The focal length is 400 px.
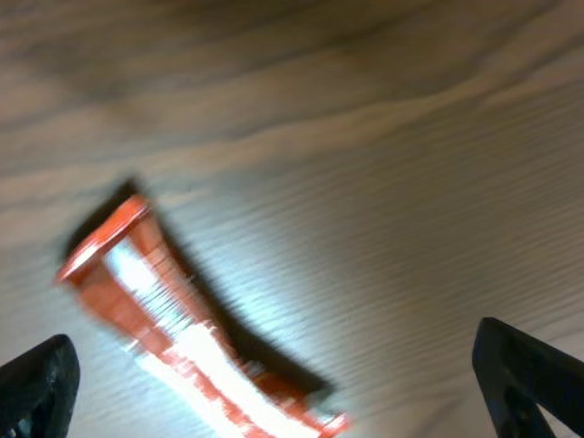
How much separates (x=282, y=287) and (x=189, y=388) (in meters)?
0.066

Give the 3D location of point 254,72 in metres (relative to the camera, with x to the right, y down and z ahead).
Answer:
(-0.016, -0.064, 0.171)

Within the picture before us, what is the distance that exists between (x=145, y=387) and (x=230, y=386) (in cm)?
5.4

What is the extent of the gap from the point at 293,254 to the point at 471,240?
0.102 metres

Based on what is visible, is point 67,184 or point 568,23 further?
point 568,23

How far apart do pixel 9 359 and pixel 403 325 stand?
0.679 ft

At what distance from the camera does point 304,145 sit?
0.186 meters

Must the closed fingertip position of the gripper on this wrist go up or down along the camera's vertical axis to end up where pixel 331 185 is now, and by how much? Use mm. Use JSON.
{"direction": "up", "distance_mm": 51}

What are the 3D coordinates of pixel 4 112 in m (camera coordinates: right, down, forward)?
(-0.116, -0.043, 0.150)

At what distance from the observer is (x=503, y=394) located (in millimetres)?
88

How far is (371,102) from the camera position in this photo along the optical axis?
189 mm

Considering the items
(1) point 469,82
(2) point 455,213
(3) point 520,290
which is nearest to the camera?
(1) point 469,82

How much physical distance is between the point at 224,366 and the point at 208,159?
0.095m

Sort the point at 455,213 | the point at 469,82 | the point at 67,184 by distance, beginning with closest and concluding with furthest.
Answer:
the point at 67,184
the point at 469,82
the point at 455,213

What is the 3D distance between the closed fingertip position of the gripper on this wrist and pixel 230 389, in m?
0.101

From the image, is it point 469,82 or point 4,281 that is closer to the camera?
point 4,281

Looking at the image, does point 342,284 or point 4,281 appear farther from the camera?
point 342,284

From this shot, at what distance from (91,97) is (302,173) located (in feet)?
0.321

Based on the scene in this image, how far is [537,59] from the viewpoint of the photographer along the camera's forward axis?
0.204m

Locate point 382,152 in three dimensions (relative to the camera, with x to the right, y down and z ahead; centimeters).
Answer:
(4.4, -3.3, 19.8)

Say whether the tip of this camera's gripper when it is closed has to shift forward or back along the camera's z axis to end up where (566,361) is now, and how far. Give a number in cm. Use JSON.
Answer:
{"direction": "back", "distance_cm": 2.2}

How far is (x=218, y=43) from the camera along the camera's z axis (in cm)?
16.4

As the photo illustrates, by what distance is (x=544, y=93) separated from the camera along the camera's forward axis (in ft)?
0.691

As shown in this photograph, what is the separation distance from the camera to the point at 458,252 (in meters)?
0.227

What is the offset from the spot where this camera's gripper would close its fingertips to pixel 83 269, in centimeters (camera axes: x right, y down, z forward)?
(-8.2, -1.3, 6.7)

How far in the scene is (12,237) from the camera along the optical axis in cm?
16.5

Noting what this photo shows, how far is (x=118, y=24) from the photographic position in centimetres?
15.2
